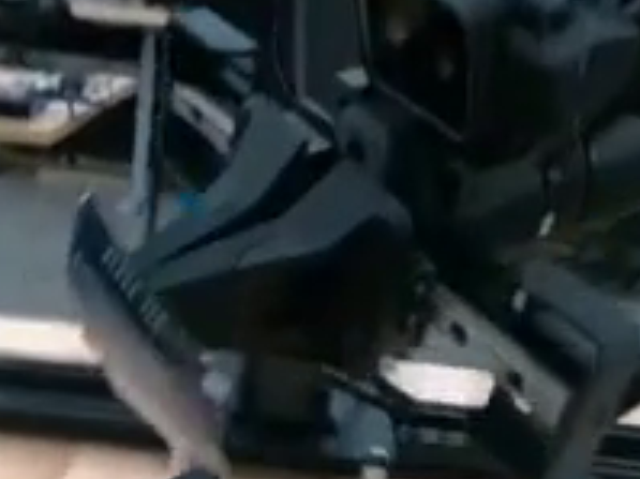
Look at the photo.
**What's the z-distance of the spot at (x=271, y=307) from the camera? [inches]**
10.5 in

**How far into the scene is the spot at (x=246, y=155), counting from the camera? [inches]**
11.0 in

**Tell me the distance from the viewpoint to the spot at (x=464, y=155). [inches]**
10.8 in

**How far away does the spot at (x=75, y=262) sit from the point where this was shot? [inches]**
9.9 in

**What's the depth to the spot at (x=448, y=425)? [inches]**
24.0 in

